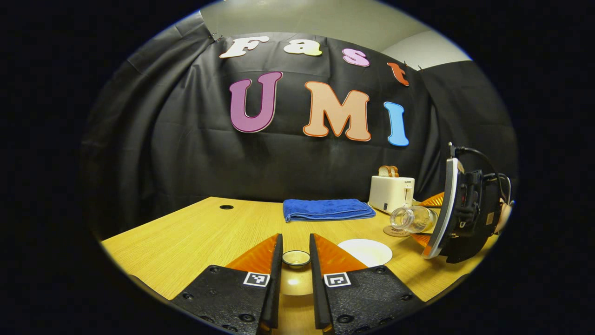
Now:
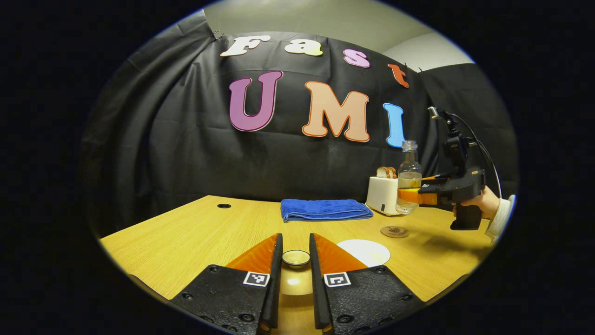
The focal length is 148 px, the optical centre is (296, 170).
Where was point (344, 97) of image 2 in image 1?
[344, 97]
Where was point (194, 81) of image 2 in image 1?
[194, 83]
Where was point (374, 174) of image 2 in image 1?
[376, 173]
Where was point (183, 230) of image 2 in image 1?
[186, 231]
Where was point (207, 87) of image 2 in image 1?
[207, 89]
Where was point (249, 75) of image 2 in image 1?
[249, 76]
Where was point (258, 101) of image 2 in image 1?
[259, 102]
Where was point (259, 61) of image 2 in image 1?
[258, 62]
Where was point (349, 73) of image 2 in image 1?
[349, 72]
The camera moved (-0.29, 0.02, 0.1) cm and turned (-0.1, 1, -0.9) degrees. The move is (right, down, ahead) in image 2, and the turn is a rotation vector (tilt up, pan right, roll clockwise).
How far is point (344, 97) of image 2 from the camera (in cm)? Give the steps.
Same point in image 1: (344, 97)
Lens distortion: too large to triangulate
Depth by eye ≈ 64.1 cm
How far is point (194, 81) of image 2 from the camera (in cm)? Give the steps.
Same point in image 1: (194, 83)
Lens distortion: too large to triangulate
Depth by eye ≈ 46.4 cm
